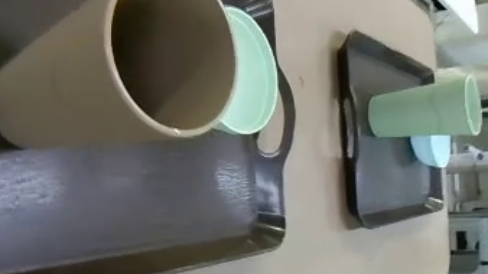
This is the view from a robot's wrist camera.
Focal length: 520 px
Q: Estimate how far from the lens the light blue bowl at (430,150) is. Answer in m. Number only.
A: 0.907
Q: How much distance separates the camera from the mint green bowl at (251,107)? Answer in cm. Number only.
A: 46.8
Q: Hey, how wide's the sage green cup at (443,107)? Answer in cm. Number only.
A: 7.0
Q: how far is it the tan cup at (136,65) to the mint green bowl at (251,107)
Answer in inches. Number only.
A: 6.5
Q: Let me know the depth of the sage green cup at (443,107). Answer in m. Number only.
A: 0.720
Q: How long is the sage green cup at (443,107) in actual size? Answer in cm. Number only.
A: 17.3
